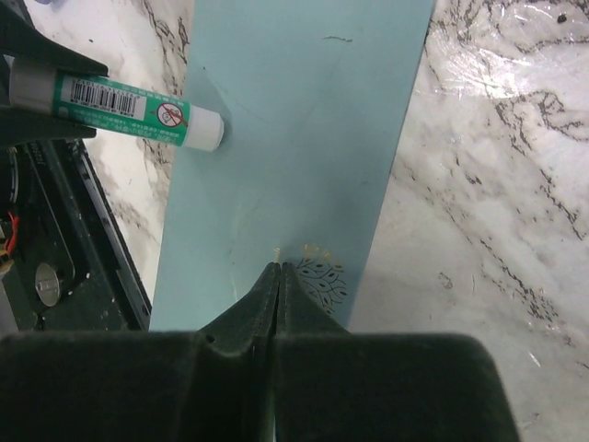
How far off is the spot at pixel (575, 254) from whoever took this picture in cm? -> ~10.6cm.
Is the spot at pixel (176, 320) out past 47cm from the camera? Yes or no? -> No.
Range to the spot at pixel (258, 85) in cm? -> ~15.5cm.
Depth estimate for the spot at pixel (56, 203), please. Measure in cm. -> ~23.8cm.
From this vantage point, how far off is the spot at pixel (392, 319) in cm? -> ~13.5cm.
